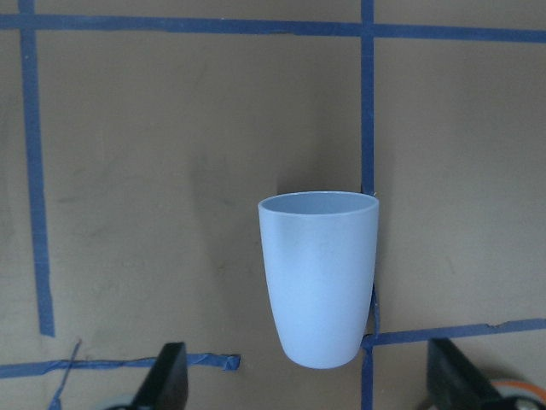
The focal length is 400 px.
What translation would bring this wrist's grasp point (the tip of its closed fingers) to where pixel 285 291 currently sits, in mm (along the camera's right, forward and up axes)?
(-5, 81, 6)

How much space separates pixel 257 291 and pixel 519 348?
231mm

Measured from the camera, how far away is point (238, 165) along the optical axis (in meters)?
0.28

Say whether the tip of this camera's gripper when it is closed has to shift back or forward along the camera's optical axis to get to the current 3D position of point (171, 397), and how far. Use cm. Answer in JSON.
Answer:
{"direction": "back", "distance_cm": 3.6}

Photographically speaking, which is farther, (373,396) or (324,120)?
(373,396)

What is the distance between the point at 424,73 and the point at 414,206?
0.10 meters

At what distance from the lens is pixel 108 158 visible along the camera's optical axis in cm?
27.2

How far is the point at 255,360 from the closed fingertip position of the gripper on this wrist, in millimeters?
156

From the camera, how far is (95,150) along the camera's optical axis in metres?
0.27

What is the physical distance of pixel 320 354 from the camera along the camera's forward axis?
24.7 centimetres

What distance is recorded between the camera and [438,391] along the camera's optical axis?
0.14m

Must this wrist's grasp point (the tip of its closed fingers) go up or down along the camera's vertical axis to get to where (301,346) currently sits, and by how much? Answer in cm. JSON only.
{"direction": "down", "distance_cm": 3.0}

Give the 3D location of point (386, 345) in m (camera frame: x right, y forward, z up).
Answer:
(0.089, 0.316, -0.111)

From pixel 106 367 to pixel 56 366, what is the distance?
0.03m

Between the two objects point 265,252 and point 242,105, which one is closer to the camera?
point 265,252

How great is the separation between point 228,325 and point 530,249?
253mm

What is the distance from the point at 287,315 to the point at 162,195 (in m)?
0.12

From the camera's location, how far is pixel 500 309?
12.89 inches

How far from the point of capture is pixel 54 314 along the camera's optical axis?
277mm

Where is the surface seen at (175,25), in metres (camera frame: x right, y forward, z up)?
(-0.067, 0.269, 0.123)

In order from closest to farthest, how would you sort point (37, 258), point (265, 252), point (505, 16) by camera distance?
point (265, 252)
point (37, 258)
point (505, 16)

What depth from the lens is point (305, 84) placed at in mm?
286

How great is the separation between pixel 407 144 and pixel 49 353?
0.30 m

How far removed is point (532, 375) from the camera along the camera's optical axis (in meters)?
0.34

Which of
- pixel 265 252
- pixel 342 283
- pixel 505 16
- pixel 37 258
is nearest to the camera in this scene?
pixel 342 283

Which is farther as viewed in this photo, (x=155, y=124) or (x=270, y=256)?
(x=155, y=124)

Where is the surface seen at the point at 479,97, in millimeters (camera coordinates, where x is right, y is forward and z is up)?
(159, 305, 84)
